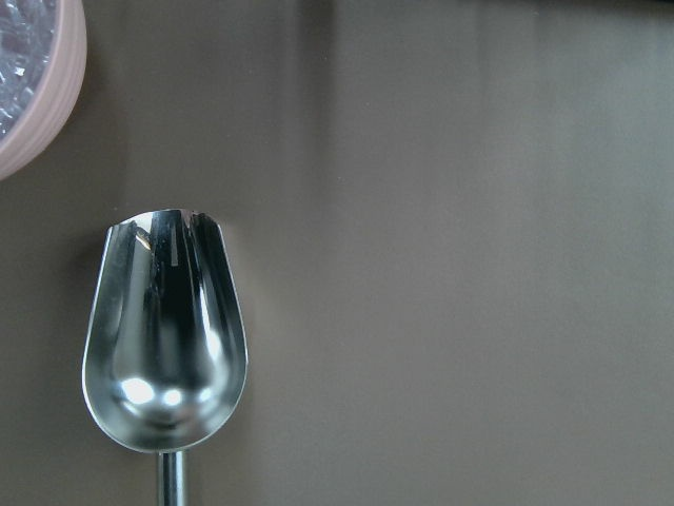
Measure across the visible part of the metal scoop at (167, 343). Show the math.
Physical span ≈ 14.8 cm
Edge pixels: (150, 451), (190, 212)
Apparent span = √((190 - 150)² + (451 - 212)²) = 242 px
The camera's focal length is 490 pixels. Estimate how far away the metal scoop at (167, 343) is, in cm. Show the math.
Depth = focal length · physical span / apparent span = 490 · 14.8 / 242 = 30.0 cm
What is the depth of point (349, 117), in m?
0.33
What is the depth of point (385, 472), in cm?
34.1
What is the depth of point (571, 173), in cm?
34.4
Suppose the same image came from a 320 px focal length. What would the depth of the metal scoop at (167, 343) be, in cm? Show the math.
Depth = focal length · physical span / apparent span = 320 · 14.8 / 242 = 19.6 cm
